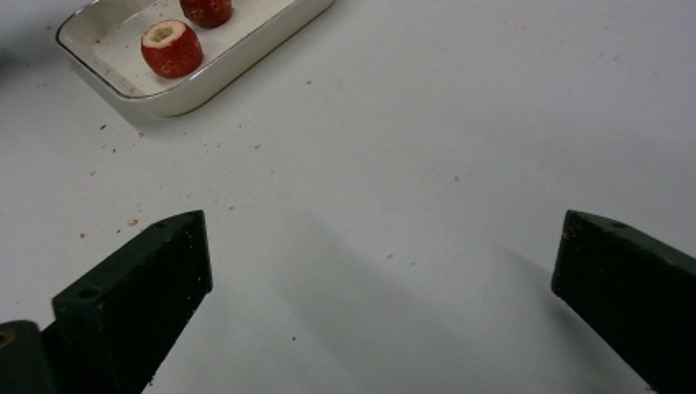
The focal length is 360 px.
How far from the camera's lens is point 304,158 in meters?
0.149

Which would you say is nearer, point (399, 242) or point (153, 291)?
point (153, 291)

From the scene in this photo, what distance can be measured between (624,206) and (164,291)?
0.429 ft

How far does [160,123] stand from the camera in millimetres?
183

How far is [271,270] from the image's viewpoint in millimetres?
123

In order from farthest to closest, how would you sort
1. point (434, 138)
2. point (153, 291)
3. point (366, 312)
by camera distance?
point (434, 138) > point (366, 312) > point (153, 291)

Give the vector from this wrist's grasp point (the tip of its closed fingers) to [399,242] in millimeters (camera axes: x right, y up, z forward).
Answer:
(9, -7, 7)

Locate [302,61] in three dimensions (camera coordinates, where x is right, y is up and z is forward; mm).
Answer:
(-23, 72, 188)

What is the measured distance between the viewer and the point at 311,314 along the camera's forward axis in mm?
112

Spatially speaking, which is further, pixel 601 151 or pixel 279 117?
pixel 279 117

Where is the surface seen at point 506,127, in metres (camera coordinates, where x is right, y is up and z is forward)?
(0.062, 0.027, 0.137)

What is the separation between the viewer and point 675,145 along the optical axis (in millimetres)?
119

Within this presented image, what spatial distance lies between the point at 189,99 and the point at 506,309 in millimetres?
164

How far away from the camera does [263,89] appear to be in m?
0.181

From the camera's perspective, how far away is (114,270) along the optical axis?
0.062 m

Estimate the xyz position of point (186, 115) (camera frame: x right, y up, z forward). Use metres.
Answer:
(-0.082, 0.042, 0.182)

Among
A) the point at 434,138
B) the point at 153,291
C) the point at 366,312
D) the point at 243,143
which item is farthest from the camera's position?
the point at 243,143

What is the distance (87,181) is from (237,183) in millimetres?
81

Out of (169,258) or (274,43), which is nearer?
(169,258)

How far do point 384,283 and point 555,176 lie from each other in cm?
6.9

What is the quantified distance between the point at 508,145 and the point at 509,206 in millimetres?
27

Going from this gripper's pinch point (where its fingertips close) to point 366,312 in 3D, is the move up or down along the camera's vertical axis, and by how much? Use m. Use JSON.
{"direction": "down", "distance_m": 0.027}

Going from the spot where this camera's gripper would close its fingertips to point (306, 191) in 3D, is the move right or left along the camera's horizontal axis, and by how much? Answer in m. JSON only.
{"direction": "left", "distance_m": 0.025}

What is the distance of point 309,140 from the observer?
0.154m

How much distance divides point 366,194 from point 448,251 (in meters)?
0.036

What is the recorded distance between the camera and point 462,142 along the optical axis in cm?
13.7

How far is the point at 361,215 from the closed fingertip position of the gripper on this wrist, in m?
0.016
